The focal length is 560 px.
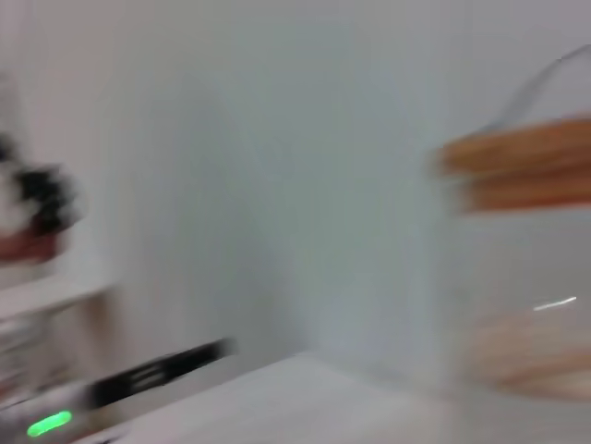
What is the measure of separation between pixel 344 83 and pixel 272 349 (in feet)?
1.601

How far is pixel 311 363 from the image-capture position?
839 millimetres

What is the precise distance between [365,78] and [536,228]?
273mm

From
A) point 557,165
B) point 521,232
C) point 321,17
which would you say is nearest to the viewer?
point 557,165

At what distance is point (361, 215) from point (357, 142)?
91 mm

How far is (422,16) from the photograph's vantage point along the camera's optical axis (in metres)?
0.480

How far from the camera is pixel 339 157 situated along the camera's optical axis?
0.719 metres

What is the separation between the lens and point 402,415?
0.636m

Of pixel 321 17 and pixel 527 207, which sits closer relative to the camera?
pixel 527 207

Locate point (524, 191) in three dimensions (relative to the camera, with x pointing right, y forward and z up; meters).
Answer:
(0.095, 0.240, 0.014)

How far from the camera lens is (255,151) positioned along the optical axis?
0.875 m

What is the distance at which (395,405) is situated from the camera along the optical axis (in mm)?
663

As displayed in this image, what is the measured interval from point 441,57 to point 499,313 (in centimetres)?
24.6

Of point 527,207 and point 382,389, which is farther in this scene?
point 382,389

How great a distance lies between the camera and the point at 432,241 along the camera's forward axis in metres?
0.626

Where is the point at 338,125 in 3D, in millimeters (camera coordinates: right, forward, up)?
(46, 708, 124)

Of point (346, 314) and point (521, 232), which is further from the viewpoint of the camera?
point (346, 314)

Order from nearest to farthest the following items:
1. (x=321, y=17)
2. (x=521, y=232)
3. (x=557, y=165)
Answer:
(x=557, y=165) → (x=521, y=232) → (x=321, y=17)

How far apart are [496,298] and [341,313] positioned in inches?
11.13

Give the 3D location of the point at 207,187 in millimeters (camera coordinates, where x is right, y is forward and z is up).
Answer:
(-175, 1035, 67)

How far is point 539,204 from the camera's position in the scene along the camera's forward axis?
0.236 m

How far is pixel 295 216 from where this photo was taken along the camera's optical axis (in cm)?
82.3

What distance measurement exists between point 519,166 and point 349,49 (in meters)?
0.462
